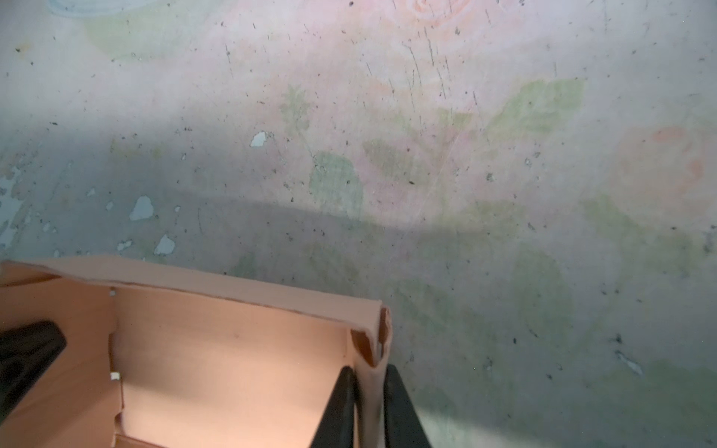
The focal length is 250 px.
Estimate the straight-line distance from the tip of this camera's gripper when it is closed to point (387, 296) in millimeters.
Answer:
51

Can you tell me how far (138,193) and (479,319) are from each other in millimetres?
244

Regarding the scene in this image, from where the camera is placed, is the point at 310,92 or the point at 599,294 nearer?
the point at 599,294

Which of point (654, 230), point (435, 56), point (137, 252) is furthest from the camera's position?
point (137, 252)

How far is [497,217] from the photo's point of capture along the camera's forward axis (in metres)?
0.134

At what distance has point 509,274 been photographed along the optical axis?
0.423 feet

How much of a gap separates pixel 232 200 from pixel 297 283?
7.1cm

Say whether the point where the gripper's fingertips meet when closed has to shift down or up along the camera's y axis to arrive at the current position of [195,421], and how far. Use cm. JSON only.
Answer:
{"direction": "down", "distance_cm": 4.2}

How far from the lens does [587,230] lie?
12.5 centimetres

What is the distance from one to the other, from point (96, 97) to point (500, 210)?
0.321 meters

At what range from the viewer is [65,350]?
11.5 cm

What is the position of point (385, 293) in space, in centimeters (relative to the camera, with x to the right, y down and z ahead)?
(1.1, 3.1, 14.0)

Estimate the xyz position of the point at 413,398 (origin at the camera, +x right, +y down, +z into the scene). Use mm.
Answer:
(25, 79, 130)

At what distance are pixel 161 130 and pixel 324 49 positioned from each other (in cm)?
13.6

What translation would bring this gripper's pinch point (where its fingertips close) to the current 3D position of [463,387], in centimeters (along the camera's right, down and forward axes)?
(5.0, 2.1, 3.2)

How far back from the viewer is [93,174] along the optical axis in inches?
7.86

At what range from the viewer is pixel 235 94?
18.2 centimetres

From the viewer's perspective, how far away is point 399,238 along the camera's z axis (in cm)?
14.3

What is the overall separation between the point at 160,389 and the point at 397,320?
0.434 ft

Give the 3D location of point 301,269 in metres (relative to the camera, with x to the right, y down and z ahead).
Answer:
(-0.038, 0.020, 0.152)

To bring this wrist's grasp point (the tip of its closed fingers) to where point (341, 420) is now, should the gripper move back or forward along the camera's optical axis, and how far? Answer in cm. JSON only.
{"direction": "back", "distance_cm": 2.6}

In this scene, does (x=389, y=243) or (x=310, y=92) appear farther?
(x=310, y=92)

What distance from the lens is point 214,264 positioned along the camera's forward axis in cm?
16.5

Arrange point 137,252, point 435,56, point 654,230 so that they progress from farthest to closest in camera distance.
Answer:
1. point 137,252
2. point 435,56
3. point 654,230

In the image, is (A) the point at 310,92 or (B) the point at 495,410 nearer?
(B) the point at 495,410

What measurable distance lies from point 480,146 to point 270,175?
12.9cm

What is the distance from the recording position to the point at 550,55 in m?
0.141
